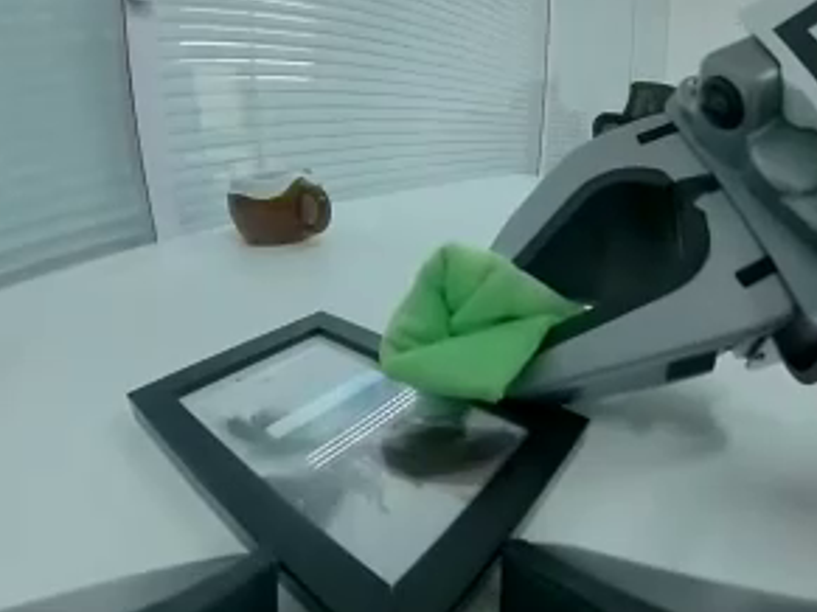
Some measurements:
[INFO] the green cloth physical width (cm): 5
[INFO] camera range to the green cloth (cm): 14
